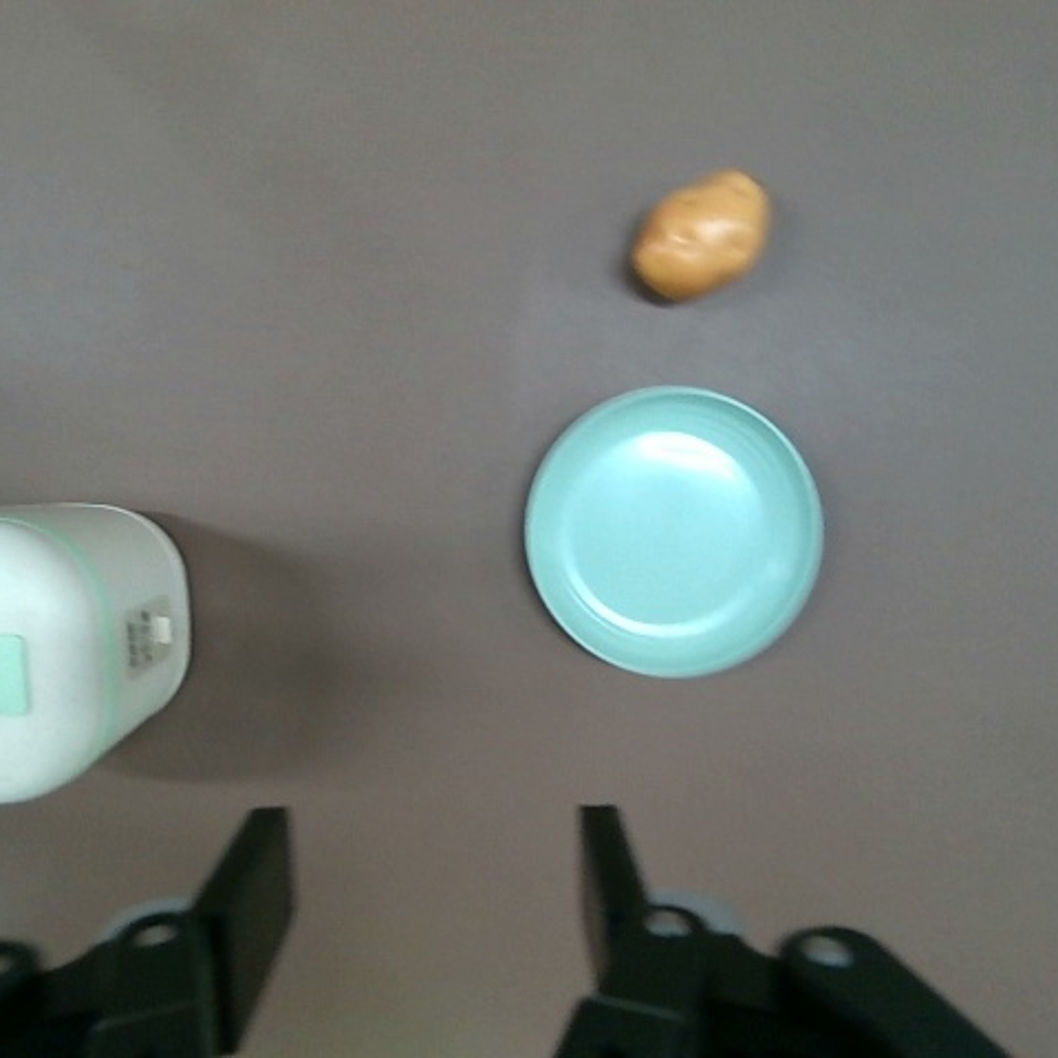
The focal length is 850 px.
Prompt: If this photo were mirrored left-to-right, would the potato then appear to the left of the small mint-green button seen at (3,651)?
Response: Yes

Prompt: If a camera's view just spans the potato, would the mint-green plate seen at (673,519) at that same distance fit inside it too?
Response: No

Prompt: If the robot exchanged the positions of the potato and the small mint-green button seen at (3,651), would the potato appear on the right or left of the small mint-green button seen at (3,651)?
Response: Left

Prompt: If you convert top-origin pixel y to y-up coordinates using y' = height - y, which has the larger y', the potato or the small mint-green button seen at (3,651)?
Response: The potato

